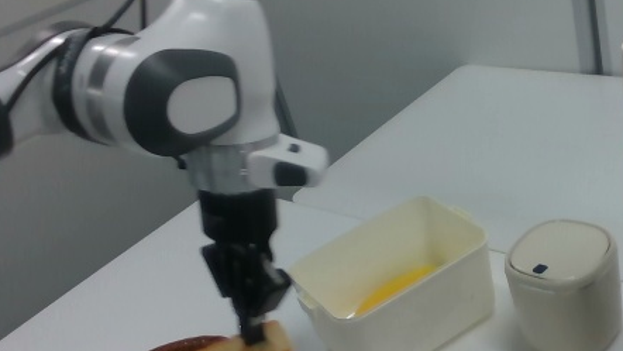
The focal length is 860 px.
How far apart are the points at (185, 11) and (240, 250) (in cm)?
24.0
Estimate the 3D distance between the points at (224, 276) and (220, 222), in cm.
8.3
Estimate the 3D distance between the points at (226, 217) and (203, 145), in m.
0.074
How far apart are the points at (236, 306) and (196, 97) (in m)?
0.263
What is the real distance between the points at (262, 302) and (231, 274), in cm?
5.4
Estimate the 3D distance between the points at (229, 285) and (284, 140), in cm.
16.5
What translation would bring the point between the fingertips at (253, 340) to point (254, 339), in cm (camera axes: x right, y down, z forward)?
0.5, -0.4, -1.8
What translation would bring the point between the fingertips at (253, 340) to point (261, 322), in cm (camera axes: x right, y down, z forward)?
1.3, -2.2, -1.9
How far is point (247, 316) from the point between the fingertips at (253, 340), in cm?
3.8
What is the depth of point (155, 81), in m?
0.681
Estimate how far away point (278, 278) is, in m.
0.835
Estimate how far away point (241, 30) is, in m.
0.750
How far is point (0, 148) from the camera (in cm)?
70.1
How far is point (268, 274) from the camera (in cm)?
83.6
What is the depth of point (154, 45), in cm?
69.5
